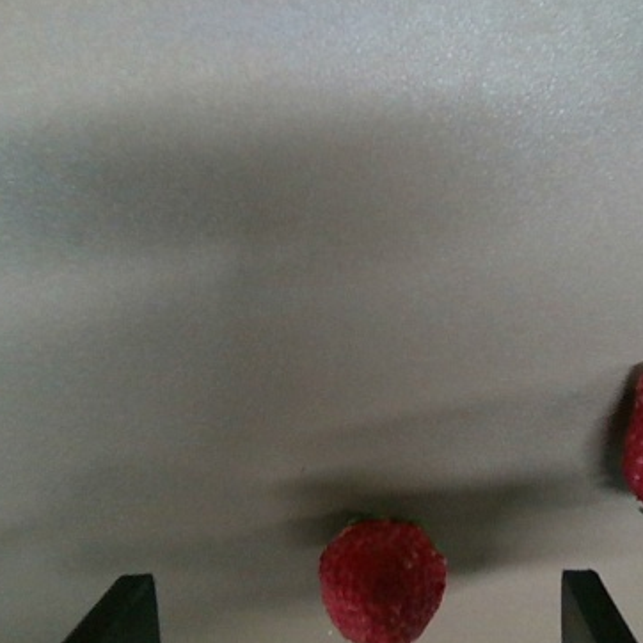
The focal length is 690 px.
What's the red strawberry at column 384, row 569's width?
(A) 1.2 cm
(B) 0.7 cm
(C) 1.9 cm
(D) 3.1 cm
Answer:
(D)
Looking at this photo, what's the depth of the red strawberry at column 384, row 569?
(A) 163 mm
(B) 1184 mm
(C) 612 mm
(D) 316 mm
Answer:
(A)
